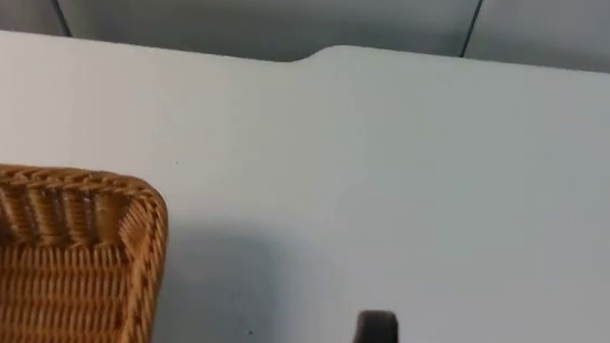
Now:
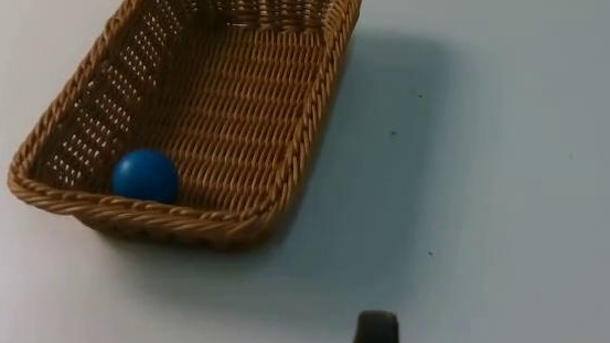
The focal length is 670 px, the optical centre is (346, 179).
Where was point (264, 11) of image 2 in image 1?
[43, 225]
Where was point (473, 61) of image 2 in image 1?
[308, 265]
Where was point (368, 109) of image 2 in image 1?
out of view
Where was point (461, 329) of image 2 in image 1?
out of view
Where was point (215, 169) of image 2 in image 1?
out of view
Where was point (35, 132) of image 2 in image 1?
out of view
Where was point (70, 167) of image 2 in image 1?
out of view
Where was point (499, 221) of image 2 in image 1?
out of view
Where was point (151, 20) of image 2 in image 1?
out of view
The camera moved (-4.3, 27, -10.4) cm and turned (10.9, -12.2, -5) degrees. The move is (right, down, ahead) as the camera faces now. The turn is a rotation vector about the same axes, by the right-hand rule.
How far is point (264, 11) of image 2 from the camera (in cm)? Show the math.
Match in image 1: (43, 225)
Lens distortion: small
With the camera's turn undone = (43, 225) rotated by (-10.9, 12.2, 5) degrees = (188, 329)
Parallax in y = 329 - 11 = 318 px
Pixels from centre = 329 - 179 = 150 px
Depth = (focal length * move down - pixels from centre * move ahead) / parallax = (670 * 27 - 150 * (-10.4)) / 318 = (18090 - (-1560)) / 318 = 19650 / 318 = 61.8 cm
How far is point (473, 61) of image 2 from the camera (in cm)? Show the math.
Match in image 1: (308, 265)
Lens distortion: small
With the camera's turn undone = (308, 265) rotated by (-10.9, 12.2, 5) degrees = (440, 404)
Parallax in y = 404 - 61 = 343 px
Pixels from centre = 404 - 179 = 225 px
Depth = (focal length * move down - pixels from centre * move ahead) / parallax = (670 * 27 - 225 * (-10.4)) / 343 = (18090 - (-2340)) / 343 = 20430 / 343 = 59.6 cm
